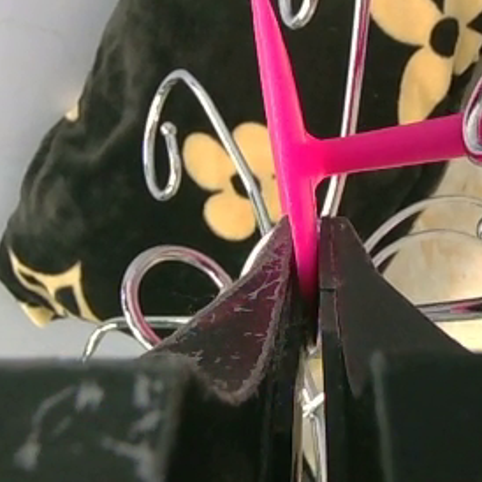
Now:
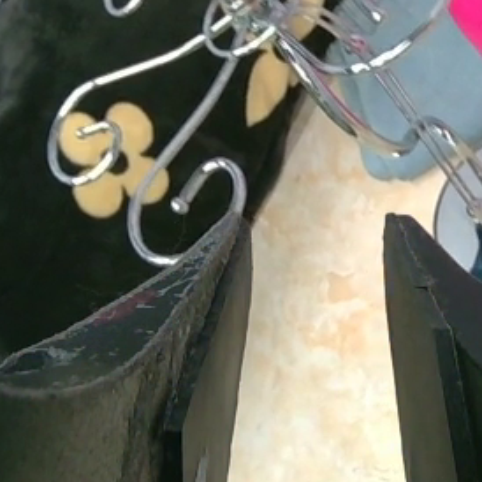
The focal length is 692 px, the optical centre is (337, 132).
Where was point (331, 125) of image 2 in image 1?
out of view
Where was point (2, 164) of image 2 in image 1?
[132, 181]
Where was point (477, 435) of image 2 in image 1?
on the gripper
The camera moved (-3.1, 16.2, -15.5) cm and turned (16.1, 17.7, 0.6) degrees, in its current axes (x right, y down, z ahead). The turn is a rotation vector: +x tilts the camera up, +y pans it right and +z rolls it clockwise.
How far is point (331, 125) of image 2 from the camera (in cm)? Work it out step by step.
Match in image 1: out of view, so can't triangulate
Estimated depth ≈ 71.1 cm
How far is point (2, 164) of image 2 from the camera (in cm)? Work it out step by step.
Match in image 1: (132, 181)
Lens distortion: small
With the camera's turn undone = (132, 181) rotated by (-16.1, -17.7, -0.6) degrees = (-159, 418)
Shift in y = 418 - 164 = 254 px
Pixels from centre = 418 - 132 = 286 px
Depth = (focal length × move down - pixels from centre × move ahead) / shift = (692 × 16.2 - 286 × (-15.5)) / 254 = (11210.4 - (-4433)) / 254 = 15643.4 / 254 = 61.6 cm
